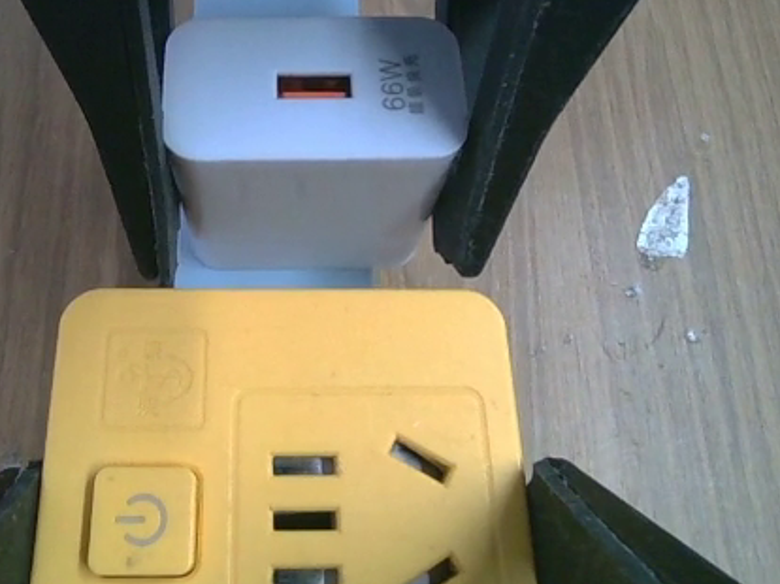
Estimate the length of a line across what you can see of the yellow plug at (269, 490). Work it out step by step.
Real size ≈ 5.8 cm
Edge pixels: (42, 490), (522, 490)
Size in the image = 522 − 42 = 480 px
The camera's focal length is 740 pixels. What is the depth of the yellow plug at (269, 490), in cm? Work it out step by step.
Distance = focal length × real size / size in the image = 740 × 5.8 / 480 = 8.9 cm
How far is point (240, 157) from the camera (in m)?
0.118
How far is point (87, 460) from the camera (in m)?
0.089
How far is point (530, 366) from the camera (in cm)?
18.7
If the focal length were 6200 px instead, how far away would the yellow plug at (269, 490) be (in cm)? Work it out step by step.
Distance = focal length × real size / size in the image = 6200 × 5.8 / 480 = 74.9 cm
